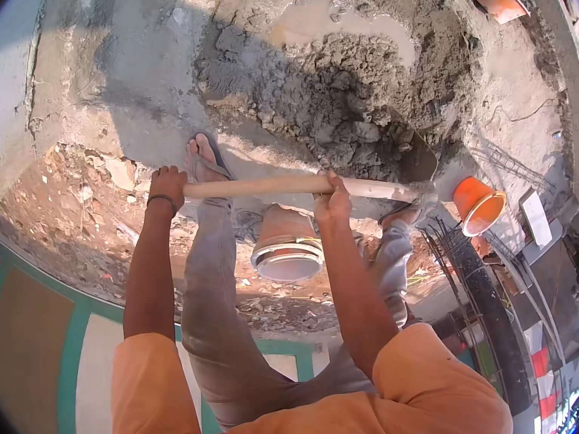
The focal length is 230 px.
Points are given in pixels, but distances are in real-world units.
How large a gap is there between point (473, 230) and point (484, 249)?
1.006 m

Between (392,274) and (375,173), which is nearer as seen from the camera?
(392,274)

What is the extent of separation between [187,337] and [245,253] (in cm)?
91.2

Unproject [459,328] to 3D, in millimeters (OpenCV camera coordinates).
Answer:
(2739, 1846, 2675)

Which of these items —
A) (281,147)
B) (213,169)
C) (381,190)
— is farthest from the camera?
(281,147)

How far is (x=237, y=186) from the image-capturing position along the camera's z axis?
48.1cm

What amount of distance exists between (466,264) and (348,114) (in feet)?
4.066

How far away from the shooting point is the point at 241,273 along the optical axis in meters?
1.426

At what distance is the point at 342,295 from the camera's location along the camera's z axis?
386 millimetres

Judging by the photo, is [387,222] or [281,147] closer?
[281,147]

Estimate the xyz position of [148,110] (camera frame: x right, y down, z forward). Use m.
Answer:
(-0.418, -0.310, 0.540)

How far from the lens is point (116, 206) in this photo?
944 mm

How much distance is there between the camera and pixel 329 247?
1.405 feet

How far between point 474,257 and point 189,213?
68.49 inches

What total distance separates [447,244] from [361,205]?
61.7 cm

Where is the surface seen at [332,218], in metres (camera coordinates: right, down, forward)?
(0.082, 0.003, 0.439)

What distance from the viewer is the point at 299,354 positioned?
2.368m

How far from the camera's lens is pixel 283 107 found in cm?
71.7

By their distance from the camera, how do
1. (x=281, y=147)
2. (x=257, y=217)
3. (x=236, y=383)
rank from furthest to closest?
(x=257, y=217), (x=281, y=147), (x=236, y=383)

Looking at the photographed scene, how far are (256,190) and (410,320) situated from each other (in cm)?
96.4

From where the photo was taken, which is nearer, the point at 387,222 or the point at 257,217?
the point at 387,222

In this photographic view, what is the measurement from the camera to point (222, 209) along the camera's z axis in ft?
1.926

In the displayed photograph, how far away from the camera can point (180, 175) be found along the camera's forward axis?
0.471 meters
